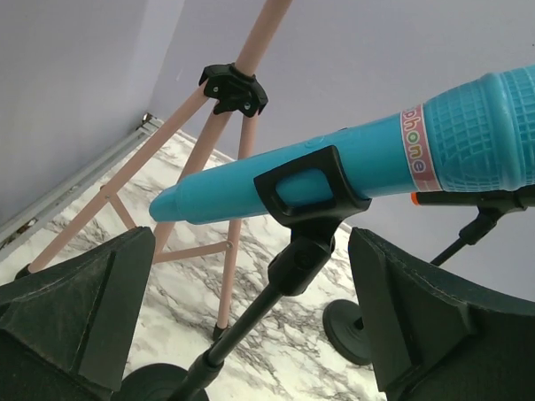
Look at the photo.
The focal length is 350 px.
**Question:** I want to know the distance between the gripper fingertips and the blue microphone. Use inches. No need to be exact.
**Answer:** 4in.

